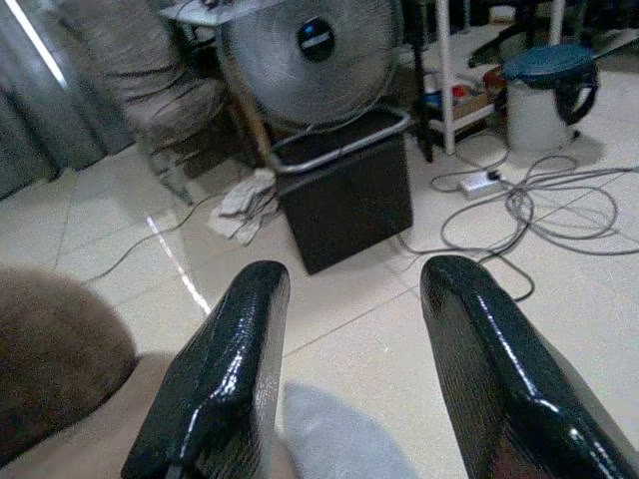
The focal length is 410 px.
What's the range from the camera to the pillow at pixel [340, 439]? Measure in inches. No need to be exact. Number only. 19
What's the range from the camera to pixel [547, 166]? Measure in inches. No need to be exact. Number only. 53
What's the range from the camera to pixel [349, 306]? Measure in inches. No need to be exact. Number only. 43
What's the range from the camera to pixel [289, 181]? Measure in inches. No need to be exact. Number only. 42
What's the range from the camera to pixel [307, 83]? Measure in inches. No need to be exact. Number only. 40
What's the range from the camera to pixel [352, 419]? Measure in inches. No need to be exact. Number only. 21
